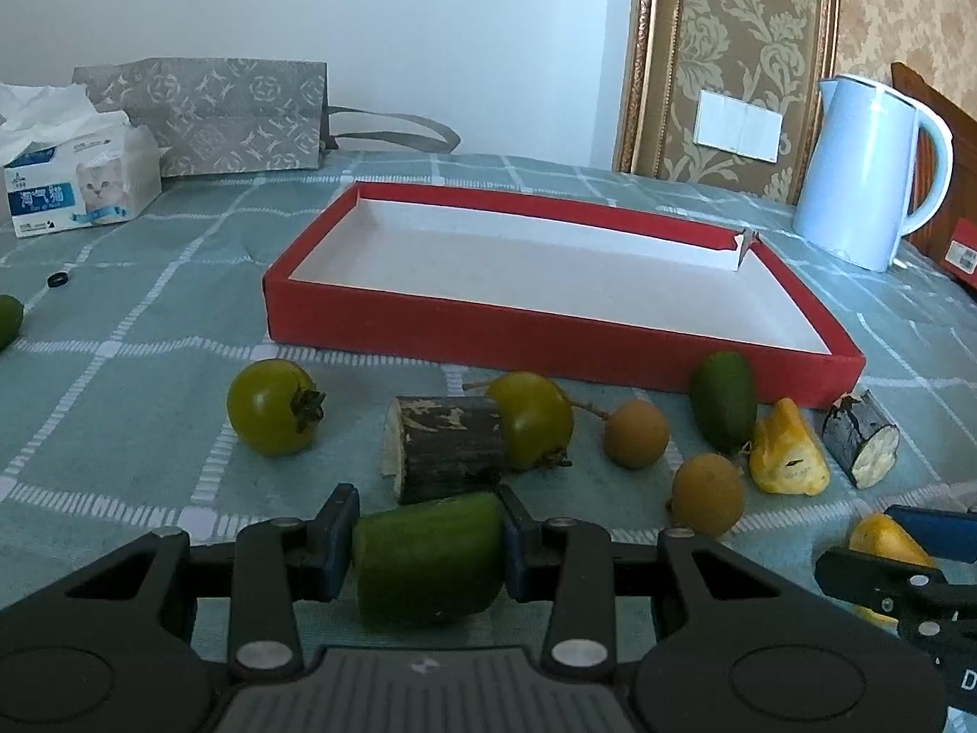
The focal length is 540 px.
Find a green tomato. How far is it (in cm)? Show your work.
Position in the image: (275, 400)
Edge pixels: (240, 372), (310, 442)
Size in pixels = sqrt((310 - 240)^2 + (442 - 372)^2) = 99 px
True size: about 3.5 cm
Distance = focal length * true size / size in pixels = 540 * 3.5 / 99 = 19.1 cm
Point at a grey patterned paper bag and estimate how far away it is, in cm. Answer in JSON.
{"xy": [219, 115], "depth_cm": 47.9}
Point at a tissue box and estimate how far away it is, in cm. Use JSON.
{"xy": [107, 176], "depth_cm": 37.3}
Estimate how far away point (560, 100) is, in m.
0.76
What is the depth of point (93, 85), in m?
0.43
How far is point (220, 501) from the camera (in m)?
0.17
